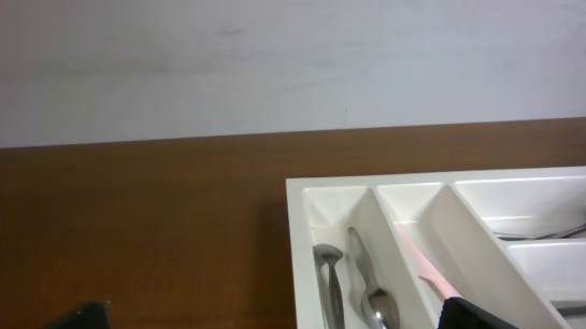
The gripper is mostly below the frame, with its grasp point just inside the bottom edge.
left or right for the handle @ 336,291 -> Right
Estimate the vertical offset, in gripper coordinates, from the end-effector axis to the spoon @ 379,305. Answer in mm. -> Down 136 millimeters
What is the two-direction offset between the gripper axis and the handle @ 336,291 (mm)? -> Right 53 millimeters and down 141 millimeters
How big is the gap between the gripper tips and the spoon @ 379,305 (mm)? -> ~216 millimeters
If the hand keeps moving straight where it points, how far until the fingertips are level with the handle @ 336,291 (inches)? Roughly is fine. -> ~7 inches
